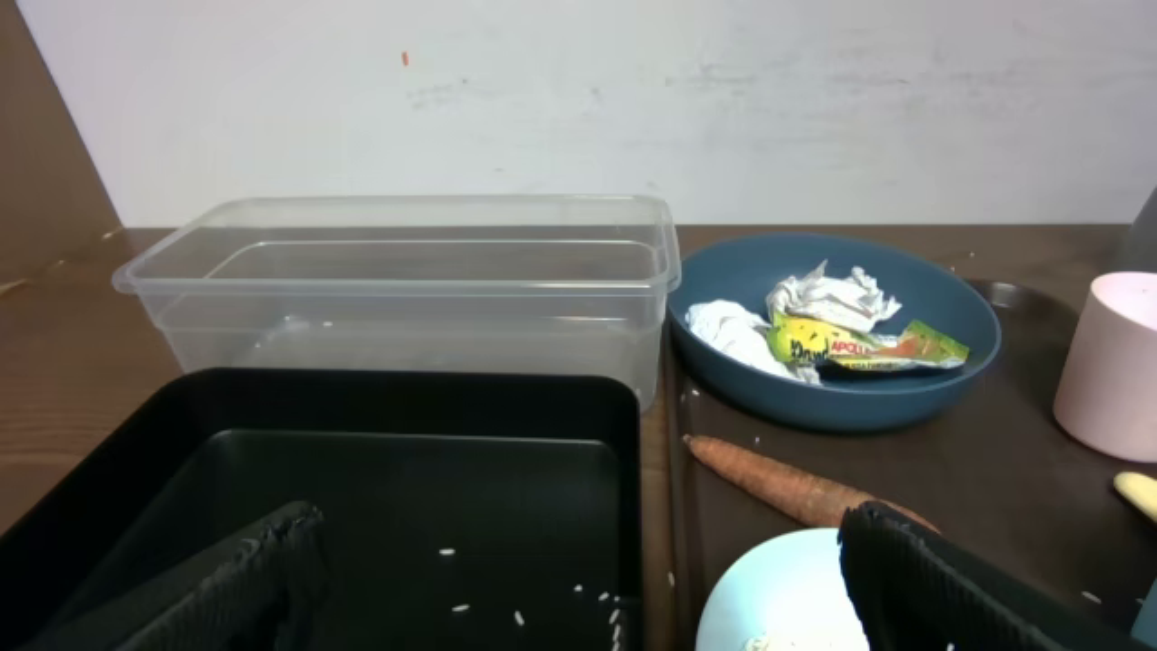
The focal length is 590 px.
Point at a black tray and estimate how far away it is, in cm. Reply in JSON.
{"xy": [479, 463], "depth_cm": 32.7}
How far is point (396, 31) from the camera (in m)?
0.528
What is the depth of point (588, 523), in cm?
29.1
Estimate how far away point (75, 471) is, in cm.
27.4
